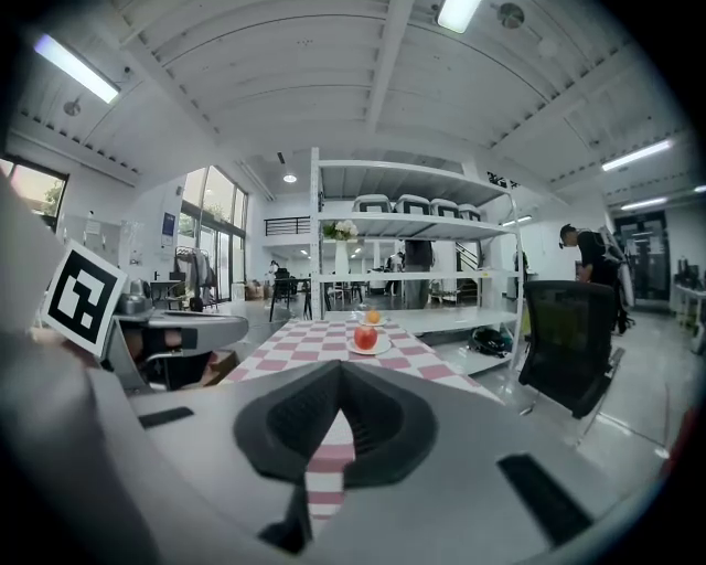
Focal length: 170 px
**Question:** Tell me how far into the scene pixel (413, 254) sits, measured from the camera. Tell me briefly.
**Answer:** The z-distance from the camera to pixel (413, 254) is 1.89 m.

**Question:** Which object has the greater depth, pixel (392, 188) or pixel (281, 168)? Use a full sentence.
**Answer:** In terms of distance to the camera, between pixel (392, 188) and pixel (281, 168) the larger belongs to pixel (281, 168).

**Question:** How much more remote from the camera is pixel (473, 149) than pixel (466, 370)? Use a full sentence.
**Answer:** With pixel (466, 370) set to zero depth, pixel (473, 149) sits at 0.50 m.

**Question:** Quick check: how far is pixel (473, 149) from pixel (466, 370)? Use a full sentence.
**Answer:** The real-world distance between pixel (473, 149) and pixel (466, 370) is approximately 2.93 m.

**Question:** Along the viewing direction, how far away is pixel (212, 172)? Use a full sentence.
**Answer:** The estimated depth of pixel (212, 172) from the camera is 3.55 m.

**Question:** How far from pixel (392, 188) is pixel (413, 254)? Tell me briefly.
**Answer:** distance from pixel (413, 254) to pixel (392, 188) is roughly 0.81 m

